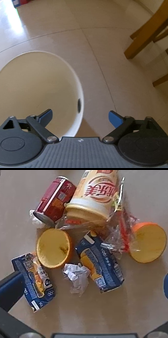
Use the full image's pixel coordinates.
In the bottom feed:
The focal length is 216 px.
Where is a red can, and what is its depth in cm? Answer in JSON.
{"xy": [55, 199], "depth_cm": 38.3}
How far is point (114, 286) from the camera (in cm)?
37.1
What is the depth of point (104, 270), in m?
0.38
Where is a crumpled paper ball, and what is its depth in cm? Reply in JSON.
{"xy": [77, 277], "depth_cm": 36.8}
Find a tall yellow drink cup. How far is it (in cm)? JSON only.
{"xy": [97, 190], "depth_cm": 36.9}
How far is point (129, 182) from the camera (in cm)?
43.3
